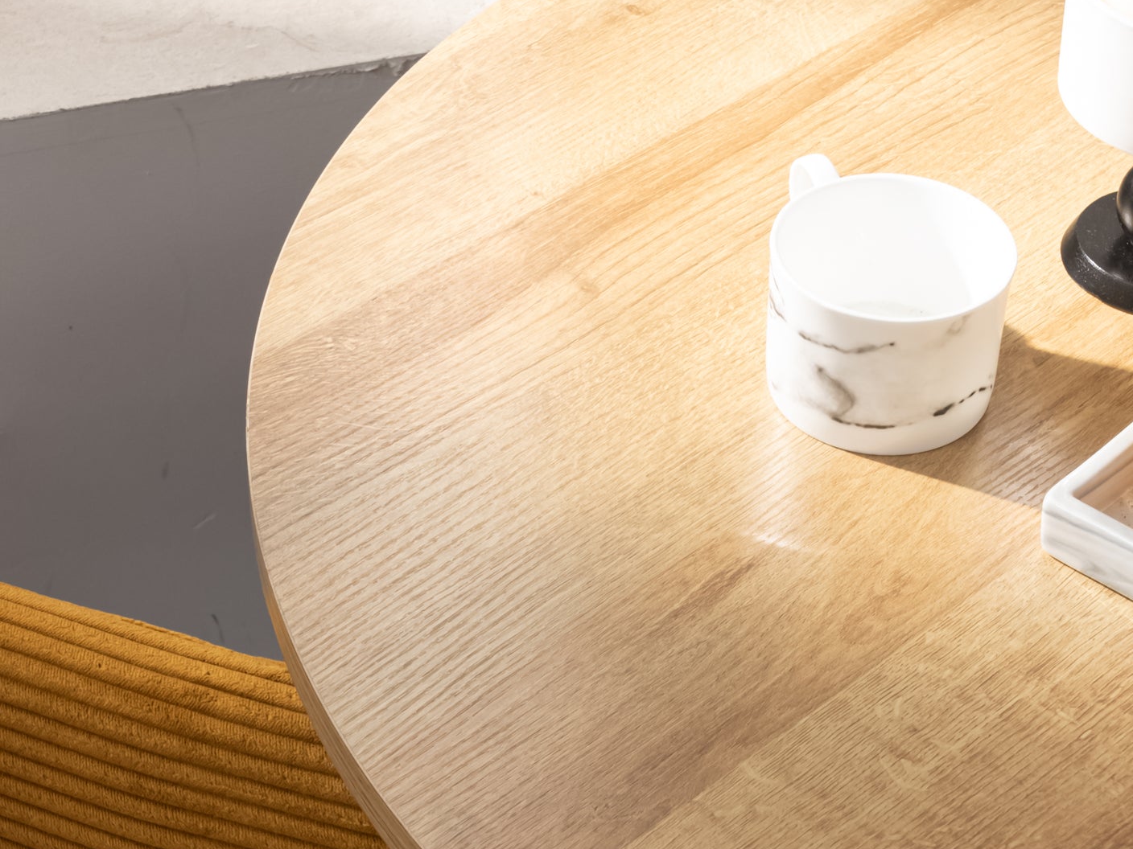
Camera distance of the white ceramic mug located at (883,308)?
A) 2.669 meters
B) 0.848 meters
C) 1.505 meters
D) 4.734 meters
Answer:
B
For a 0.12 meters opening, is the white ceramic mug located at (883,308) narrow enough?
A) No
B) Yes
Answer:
B
